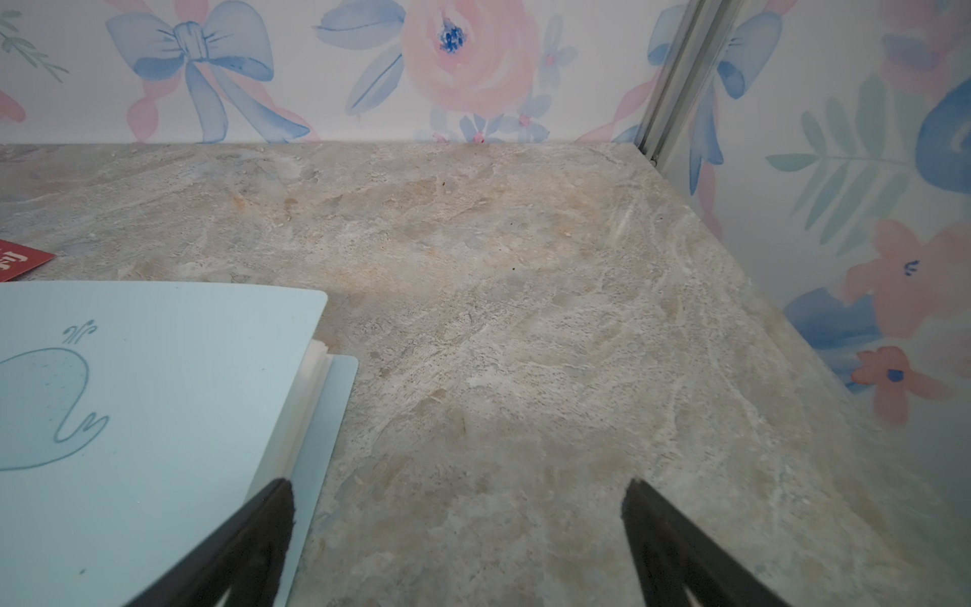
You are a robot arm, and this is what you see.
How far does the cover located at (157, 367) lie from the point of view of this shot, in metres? 0.144 m
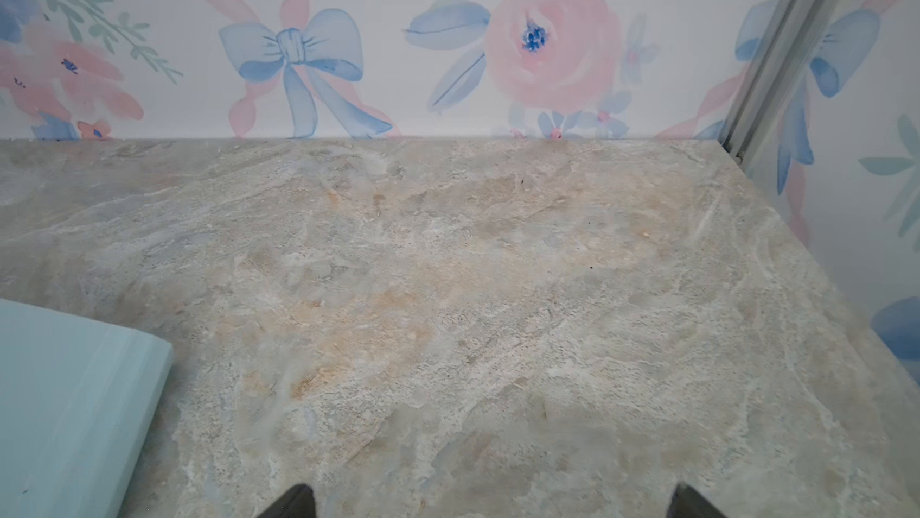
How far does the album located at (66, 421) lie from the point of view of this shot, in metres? 0.177 m
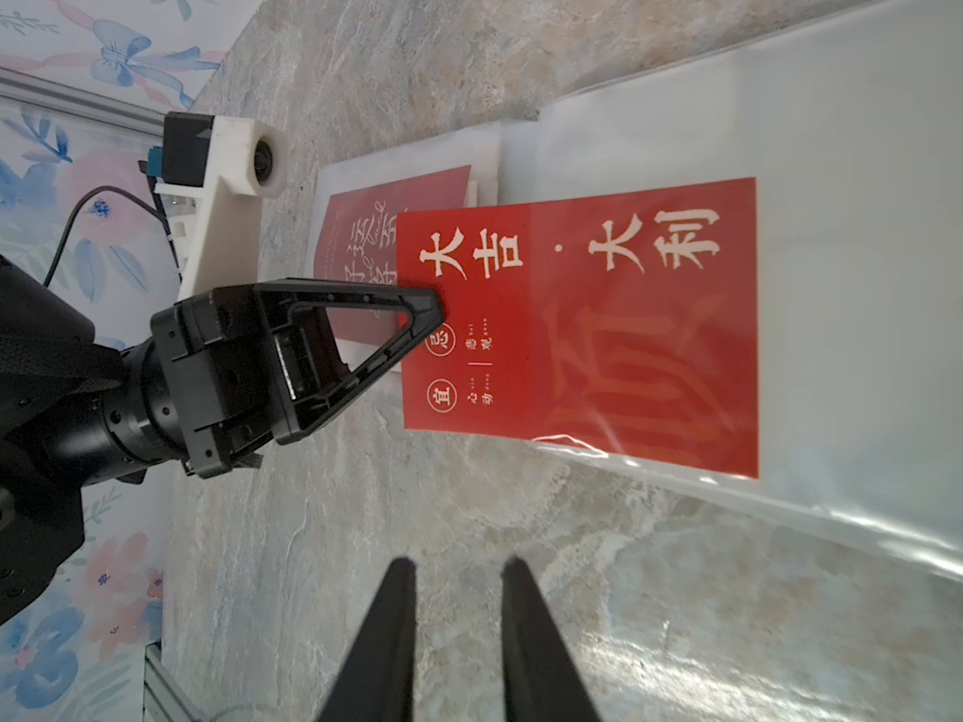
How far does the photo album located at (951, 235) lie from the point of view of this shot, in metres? 0.141 m
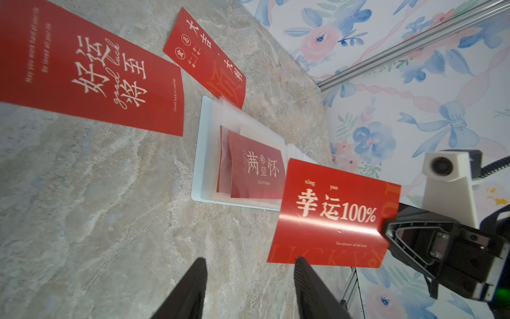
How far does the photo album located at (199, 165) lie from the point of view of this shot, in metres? 0.238 m
